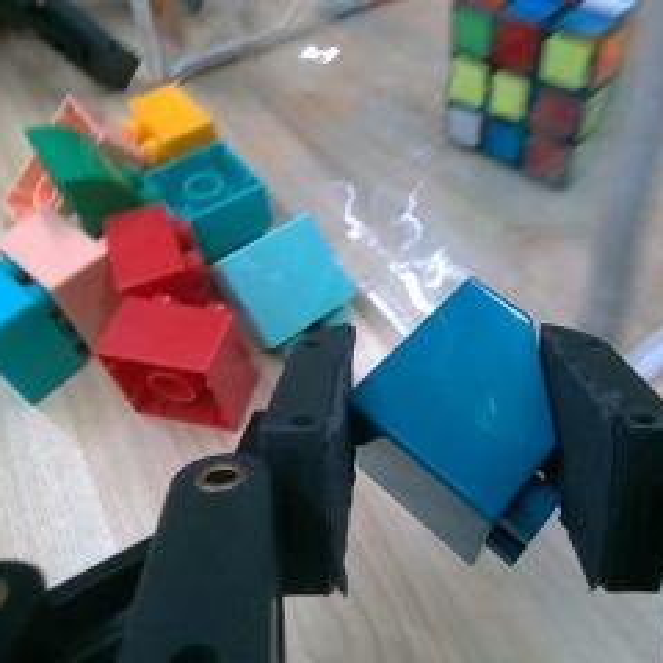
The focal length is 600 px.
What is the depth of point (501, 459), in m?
0.09
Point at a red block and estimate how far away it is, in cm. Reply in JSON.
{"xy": [172, 346], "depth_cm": 14.9}
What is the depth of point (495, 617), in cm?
14.1
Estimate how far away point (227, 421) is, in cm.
16.7
